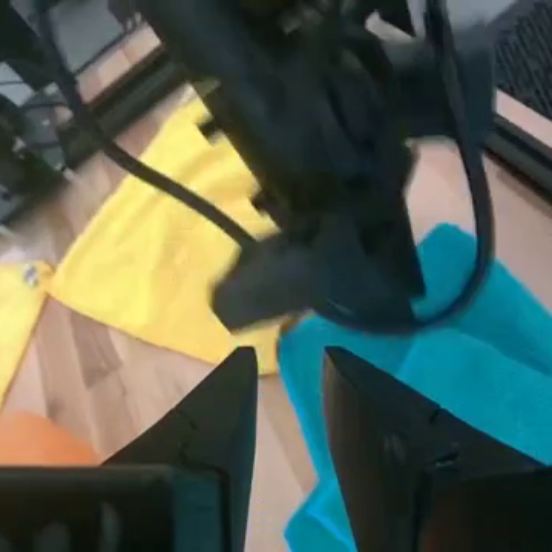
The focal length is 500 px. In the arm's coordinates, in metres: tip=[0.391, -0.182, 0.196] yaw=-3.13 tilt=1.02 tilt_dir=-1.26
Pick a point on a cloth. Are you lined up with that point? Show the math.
Cloth: pixel (500, 367)
Spot straight below the gripper: (428, 507)
Offset right in the image ≈ 0.052 m
Offset up in the image ≈ 0.062 m
Image right, in the arm's axes = (cos(yaw), sin(yaw)) = (cos(-3.13), sin(-3.13)) = (-1.000, -0.012)
Image up, in the arm's axes = (-sin(yaw), cos(yaw)) = (0.012, -1.000)
Move = offset right * image right + offset up * image up = 0.052 * (-1.000, -0.012) + 0.062 * (0.012, -1.000) = (-0.051, -0.063) m
New position = tip + move = (0.391, -0.182) + (-0.051, -0.063) = (0.340, -0.245) m
Length of the move = sqrt((-0.051)^2 + (-0.063)^2) = 0.081 m
Lined up (within 0.02 m)? 0.081 >= 0.02, so no
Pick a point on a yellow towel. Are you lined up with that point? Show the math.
Yellow towel: pixel (149, 258)
Spot straight below the gripper: (428, 507)
Offset right in the image ≈ -0.198 m
Offset up in the image ≈ 0.219 m
Image right, in the arm's axes = (cos(yaw), sin(yaw)) = (cos(-3.13), sin(-3.13)) = (-1.000, -0.012)
Image up, in the arm's axes = (-sin(yaw), cos(yaw)) = (0.012, -1.000)
Move = offset right * image right + offset up * image up = -0.198 * (-1.000, -0.012) + 0.219 * (0.012, -1.000) = (0.201, -0.217) m
New position = tip + move = (0.391, -0.182) + (0.201, -0.217) = (0.592, -0.399) m
Length of the move = sqrt(0.201^2 + (-0.217)^2) = 0.296 m
Lined up (within 0.02 m)? 0.296 >= 0.02, so no
